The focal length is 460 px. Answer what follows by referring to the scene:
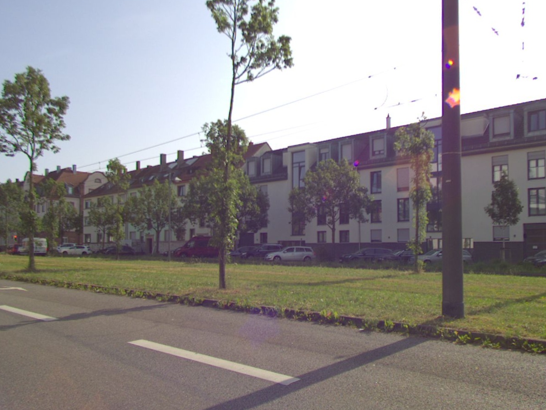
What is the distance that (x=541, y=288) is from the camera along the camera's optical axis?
45.7ft

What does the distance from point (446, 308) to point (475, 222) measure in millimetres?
32551

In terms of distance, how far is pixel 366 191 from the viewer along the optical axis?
38.2 metres

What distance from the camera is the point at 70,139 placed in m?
20.6

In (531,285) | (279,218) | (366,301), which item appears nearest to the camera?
(366,301)

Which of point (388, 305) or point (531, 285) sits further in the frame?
point (531, 285)

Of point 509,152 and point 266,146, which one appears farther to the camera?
point 266,146

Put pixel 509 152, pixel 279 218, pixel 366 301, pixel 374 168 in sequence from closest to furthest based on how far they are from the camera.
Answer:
1. pixel 366 301
2. pixel 509 152
3. pixel 374 168
4. pixel 279 218

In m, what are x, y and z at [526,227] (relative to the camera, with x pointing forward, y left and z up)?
(35.87, -20.17, -1.73)

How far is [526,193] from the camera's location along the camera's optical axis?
35884 millimetres

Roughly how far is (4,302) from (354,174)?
2932 centimetres

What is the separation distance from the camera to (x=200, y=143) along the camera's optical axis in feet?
94.2

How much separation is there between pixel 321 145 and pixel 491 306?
48502 millimetres

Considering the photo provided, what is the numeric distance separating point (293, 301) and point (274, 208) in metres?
44.5

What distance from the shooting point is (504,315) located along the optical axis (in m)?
7.97

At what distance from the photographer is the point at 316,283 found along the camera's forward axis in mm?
15667

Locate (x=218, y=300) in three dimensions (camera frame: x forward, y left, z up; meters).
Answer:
(10.32, 1.22, -2.10)

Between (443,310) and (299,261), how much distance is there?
30.4 m

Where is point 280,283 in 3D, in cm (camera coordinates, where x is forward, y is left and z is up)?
(1530, -27, -258)

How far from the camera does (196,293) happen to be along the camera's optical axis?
38.3 feet

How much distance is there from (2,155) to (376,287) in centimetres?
1610

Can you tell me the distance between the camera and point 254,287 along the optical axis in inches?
537
